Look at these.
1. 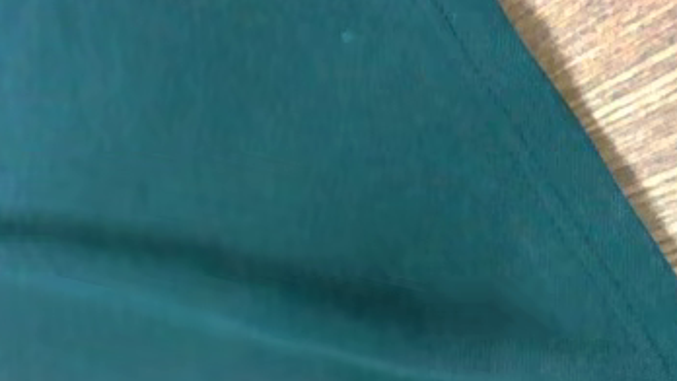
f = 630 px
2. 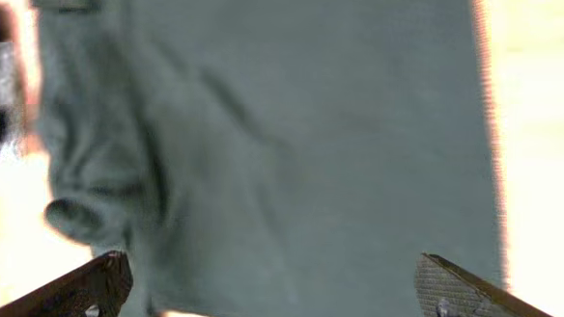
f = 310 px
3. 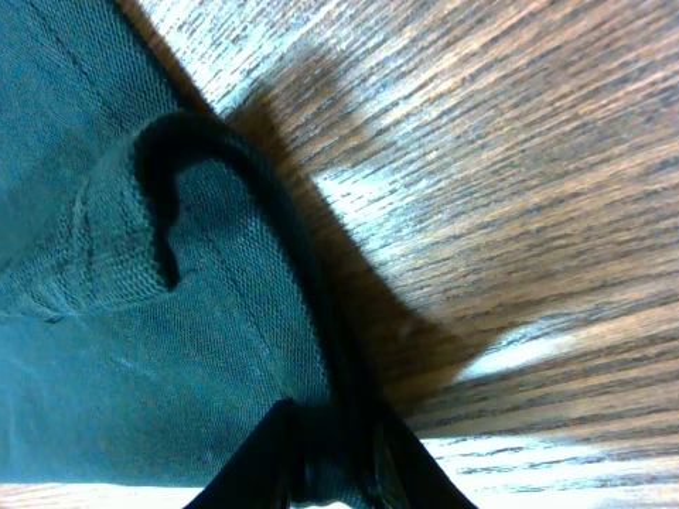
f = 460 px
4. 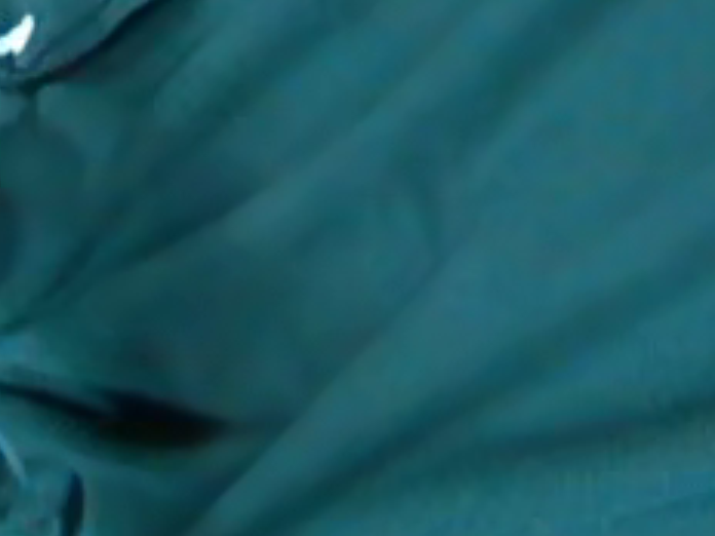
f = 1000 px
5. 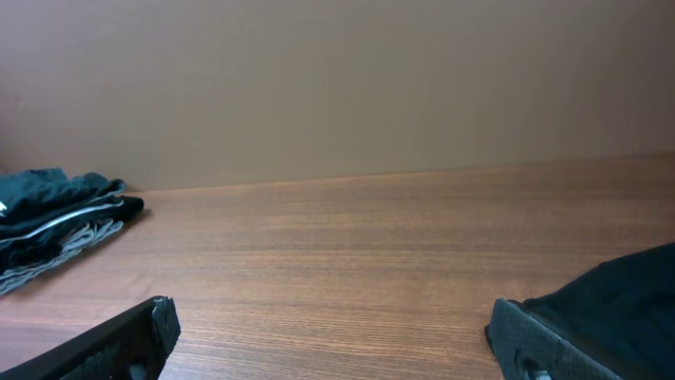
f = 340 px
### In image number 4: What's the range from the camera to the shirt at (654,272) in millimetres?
approximately 297 mm

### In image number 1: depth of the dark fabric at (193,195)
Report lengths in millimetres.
approximately 240 mm

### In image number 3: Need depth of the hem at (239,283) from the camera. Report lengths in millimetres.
approximately 92 mm

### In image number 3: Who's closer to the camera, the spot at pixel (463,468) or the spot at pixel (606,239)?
the spot at pixel (606,239)

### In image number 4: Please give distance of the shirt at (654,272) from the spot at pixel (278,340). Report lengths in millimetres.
approximately 149 mm

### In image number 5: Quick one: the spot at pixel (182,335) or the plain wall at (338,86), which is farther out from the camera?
the plain wall at (338,86)

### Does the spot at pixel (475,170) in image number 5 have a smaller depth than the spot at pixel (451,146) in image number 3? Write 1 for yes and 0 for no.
0

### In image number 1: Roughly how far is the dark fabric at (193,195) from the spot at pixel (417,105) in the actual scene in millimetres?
approximately 98 mm

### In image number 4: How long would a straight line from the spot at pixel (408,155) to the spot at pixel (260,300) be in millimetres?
approximately 87 mm

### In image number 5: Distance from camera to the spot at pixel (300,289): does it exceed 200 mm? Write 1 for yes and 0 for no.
1

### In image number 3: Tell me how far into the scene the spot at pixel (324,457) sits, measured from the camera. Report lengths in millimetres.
approximately 89 mm

